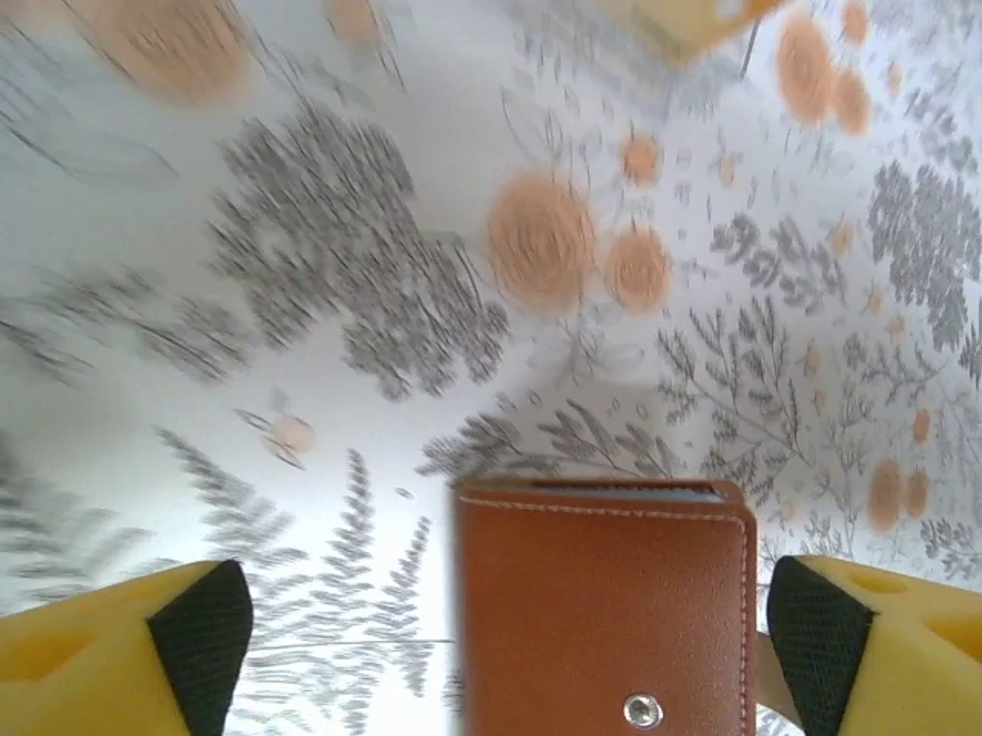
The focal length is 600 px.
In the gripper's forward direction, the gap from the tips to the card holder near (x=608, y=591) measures 3.8 centimetres.
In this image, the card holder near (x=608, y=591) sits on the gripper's right.
